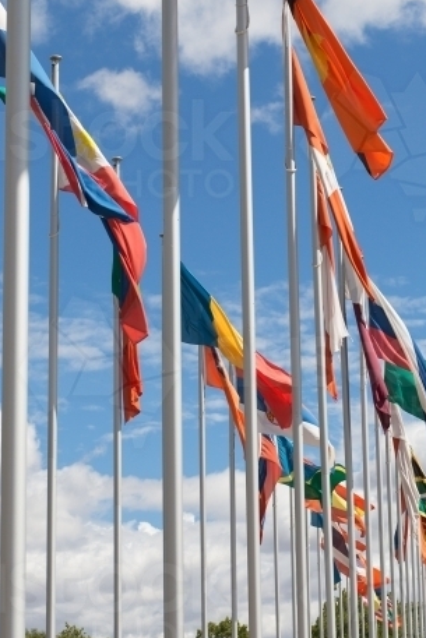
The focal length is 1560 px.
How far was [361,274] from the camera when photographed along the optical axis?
22066mm

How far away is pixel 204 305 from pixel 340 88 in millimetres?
6393

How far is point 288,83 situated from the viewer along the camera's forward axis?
60.9 feet

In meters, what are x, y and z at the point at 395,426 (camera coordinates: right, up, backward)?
(3.69, -2.17, -31.64)

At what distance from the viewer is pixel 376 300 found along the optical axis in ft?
80.1

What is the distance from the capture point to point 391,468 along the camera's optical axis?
3670 centimetres

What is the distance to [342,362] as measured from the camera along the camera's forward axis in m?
23.7

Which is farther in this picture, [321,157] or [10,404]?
[321,157]

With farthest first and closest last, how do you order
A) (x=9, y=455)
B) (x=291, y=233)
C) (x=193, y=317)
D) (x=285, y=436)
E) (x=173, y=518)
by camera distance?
1. (x=285, y=436)
2. (x=193, y=317)
3. (x=291, y=233)
4. (x=173, y=518)
5. (x=9, y=455)

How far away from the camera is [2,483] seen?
8.78 m

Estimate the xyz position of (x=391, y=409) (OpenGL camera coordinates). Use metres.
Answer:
(3.59, -1.82, -31.42)

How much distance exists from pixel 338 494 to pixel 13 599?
25.1 metres

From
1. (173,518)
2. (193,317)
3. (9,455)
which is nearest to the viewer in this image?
(9,455)

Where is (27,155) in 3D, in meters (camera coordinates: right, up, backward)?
(-1.09, 0.96, -9.18)

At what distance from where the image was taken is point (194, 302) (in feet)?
70.4

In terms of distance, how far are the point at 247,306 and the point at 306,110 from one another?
5106mm

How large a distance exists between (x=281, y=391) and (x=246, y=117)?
33.2 feet

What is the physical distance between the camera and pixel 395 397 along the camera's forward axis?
2651cm

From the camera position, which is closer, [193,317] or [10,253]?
[10,253]

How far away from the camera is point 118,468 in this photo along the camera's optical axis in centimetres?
2265

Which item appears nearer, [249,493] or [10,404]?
[10,404]

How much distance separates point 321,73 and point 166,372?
5149 mm

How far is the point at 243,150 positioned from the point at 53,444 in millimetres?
7448
